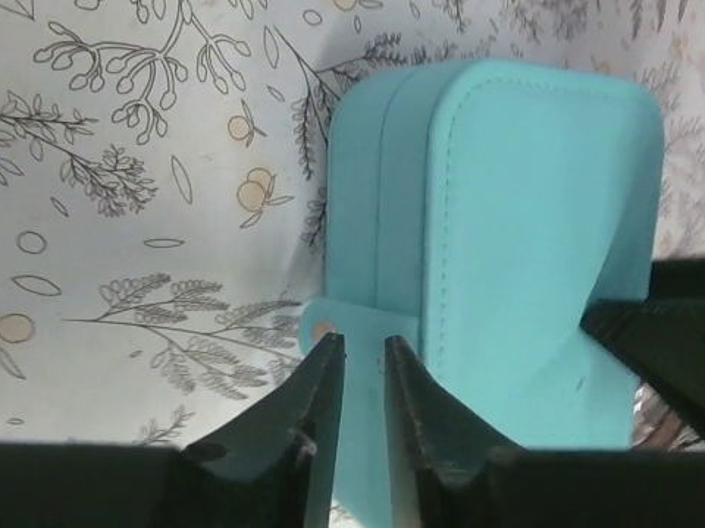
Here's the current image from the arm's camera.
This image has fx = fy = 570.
From the viewpoint of this photo, pixel column 691, row 203 is 31 centimeters away.
From the viewpoint of this photo, pixel column 364, row 210 is 17 centimeters away.
From the viewpoint of this photo, pixel column 259, row 282 is 18 centimeters away.
